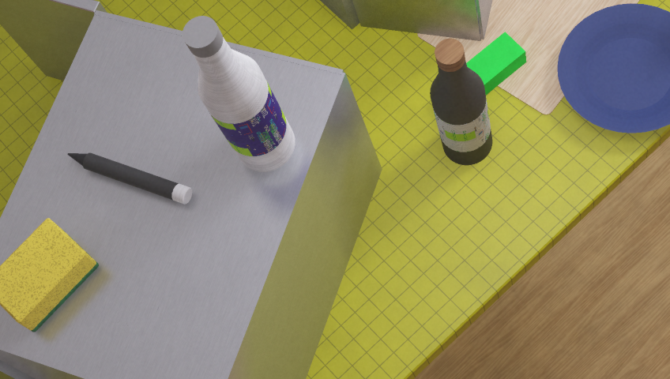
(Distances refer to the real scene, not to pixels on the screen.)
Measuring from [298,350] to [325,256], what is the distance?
107 mm

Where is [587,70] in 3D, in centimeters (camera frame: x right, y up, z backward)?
(30.3, 14.3, -142.7)

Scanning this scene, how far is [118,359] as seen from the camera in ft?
3.72

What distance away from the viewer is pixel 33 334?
1161 mm

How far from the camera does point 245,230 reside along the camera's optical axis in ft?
3.81

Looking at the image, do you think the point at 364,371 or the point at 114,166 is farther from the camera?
the point at 364,371

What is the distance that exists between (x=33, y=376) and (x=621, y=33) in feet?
2.62

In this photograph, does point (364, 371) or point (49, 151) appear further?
point (364, 371)

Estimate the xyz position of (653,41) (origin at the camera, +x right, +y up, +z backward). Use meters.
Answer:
(0.382, 0.177, -1.425)

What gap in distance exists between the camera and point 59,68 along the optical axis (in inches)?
59.81

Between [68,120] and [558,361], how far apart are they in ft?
3.90

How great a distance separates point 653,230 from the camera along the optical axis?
7.206ft

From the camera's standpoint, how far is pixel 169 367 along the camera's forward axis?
1123 millimetres

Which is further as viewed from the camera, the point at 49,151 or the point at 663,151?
the point at 663,151

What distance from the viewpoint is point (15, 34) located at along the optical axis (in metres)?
1.46

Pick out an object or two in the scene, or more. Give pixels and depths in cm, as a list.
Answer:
- marker (133, 177): 118.5 cm
- bottle (460, 106): 128.0 cm

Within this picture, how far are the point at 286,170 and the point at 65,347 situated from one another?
27.4cm

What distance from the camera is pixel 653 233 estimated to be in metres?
2.19
